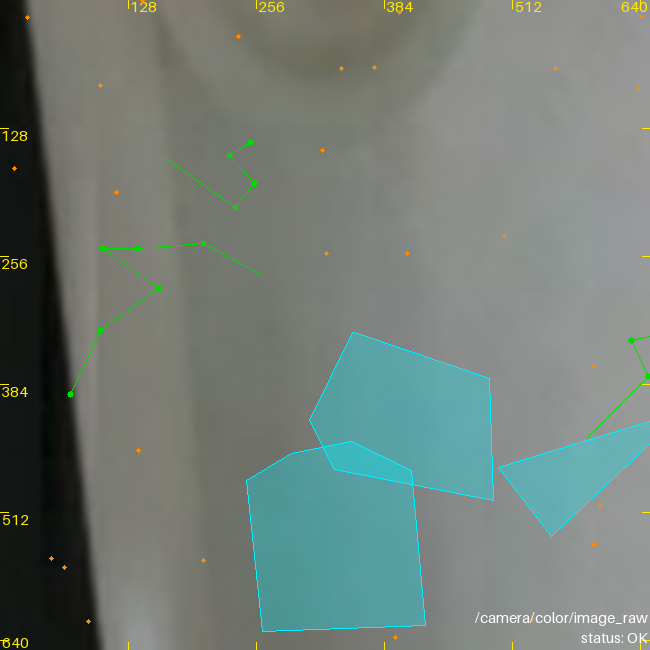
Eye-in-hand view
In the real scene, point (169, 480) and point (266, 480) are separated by 12 millimetres, point to point.
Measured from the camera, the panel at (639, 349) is 132 millimetres away.
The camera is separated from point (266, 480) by 135 millimetres.
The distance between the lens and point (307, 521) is 136 millimetres.
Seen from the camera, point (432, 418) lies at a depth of 133 millimetres.
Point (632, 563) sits 138 millimetres from the camera.
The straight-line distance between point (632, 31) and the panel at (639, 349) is 23 millimetres.
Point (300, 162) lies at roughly 126 millimetres from the camera.
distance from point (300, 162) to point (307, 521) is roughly 26 millimetres
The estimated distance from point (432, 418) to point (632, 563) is 29 millimetres.
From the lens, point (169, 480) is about 133 millimetres away.
